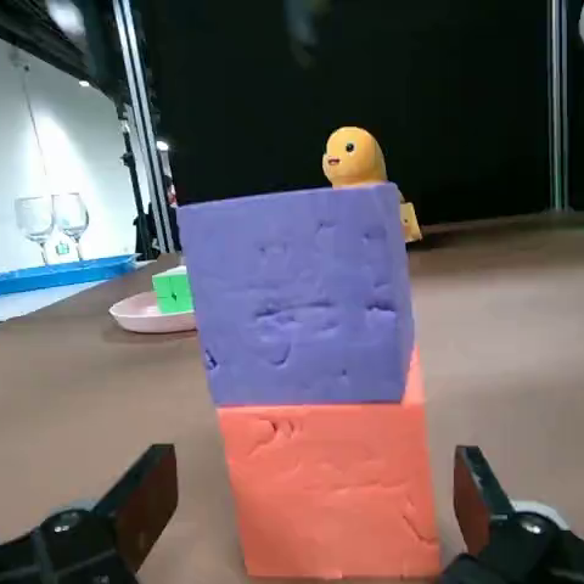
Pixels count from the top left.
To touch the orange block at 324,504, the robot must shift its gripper 0.2 cm right, 1.1 cm down and 1.3 cm back.
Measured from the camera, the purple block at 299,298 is 13.1 cm away.
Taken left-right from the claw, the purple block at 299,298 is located 0.4 cm left.
